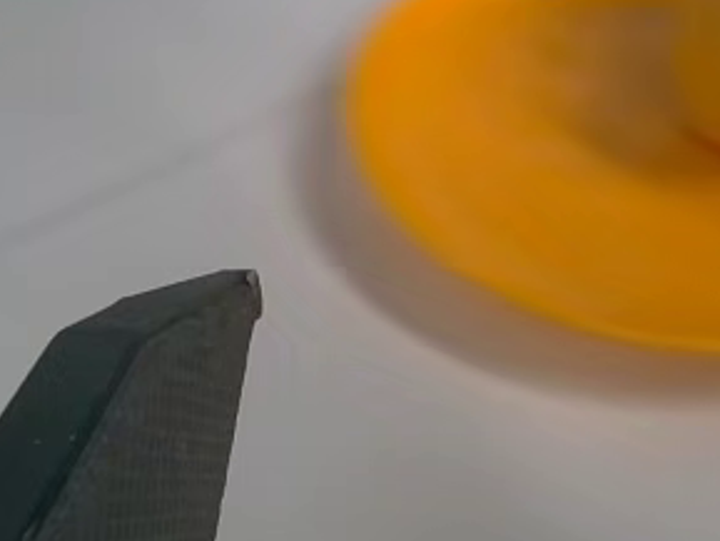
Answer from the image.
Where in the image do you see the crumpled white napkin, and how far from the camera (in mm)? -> crumpled white napkin not found
Where along the depth axis is pixel (402,275), counting from the camera? -> 261 millimetres
What depth would a depth sensor at the camera report for the plate near (534,150)? -> 285 millimetres
